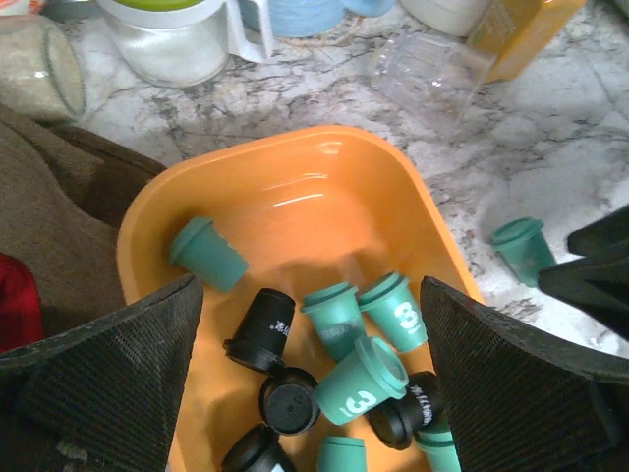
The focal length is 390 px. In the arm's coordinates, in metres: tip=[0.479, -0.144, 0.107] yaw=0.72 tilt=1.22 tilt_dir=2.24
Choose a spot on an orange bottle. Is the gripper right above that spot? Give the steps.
Orange bottle: pixel (516, 29)
Spot straight below the gripper: (283, 311)
Offset right in the image ~ 0.162 m
Offset up in the image ~ 0.204 m
Image right, in the arm's axes = (cos(yaw), sin(yaw)) = (cos(0.72), sin(0.72)) = (0.752, 0.659)
Image up, in the arm's axes = (-sin(yaw), cos(yaw)) = (-0.659, 0.752)
Move = offset right * image right + offset up * image up = 0.162 * (0.752, 0.659) + 0.204 * (-0.659, 0.752) = (-0.013, 0.260) m
Goal = tip + move = (0.479, -0.144) + (-0.013, 0.260) = (0.466, 0.116) m
Distance to move = sqrt((-0.013)**2 + 0.260**2) = 0.260 m
Lined up (within 0.02 m)? 0.260 >= 0.02, so no
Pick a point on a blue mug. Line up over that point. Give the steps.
Blue mug: pixel (296, 19)
Spot straight below the gripper: (283, 311)
Offset right in the image ~ 0.003 m
Offset up in the image ~ 0.221 m
Image right, in the arm's axes = (cos(yaw), sin(yaw)) = (cos(0.72), sin(0.72)) = (0.752, 0.659)
Image up, in the arm's axes = (-sin(yaw), cos(yaw)) = (-0.659, 0.752)
Move = offset right * image right + offset up * image up = 0.003 * (0.752, 0.659) + 0.221 * (-0.659, 0.752) = (-0.143, 0.168) m
Goal = tip + move = (0.479, -0.144) + (-0.143, 0.168) = (0.336, 0.024) m
Distance to move = sqrt((-0.143)**2 + 0.168**2) = 0.221 m
Lined up to begin with (within 0.02 m)? 0.221 >= 0.02, so no
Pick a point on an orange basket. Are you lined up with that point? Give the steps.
Orange basket: pixel (321, 206)
Spot straight below the gripper: (283, 311)
Offset right in the image ~ 0.025 m
Offset up in the image ~ 0.076 m
Image right, in the arm's axes = (cos(yaw), sin(yaw)) = (cos(0.72), sin(0.72)) = (0.752, 0.659)
Image up, in the arm's axes = (-sin(yaw), cos(yaw)) = (-0.659, 0.752)
Move = offset right * image right + offset up * image up = 0.025 * (0.752, 0.659) + 0.076 * (-0.659, 0.752) = (-0.031, 0.074) m
Goal = tip + move = (0.479, -0.144) + (-0.031, 0.074) = (0.448, -0.070) m
Distance to move = sqrt((-0.031)**2 + 0.074**2) = 0.080 m
Lined up (within 0.02 m)? 0.080 >= 0.02, so no
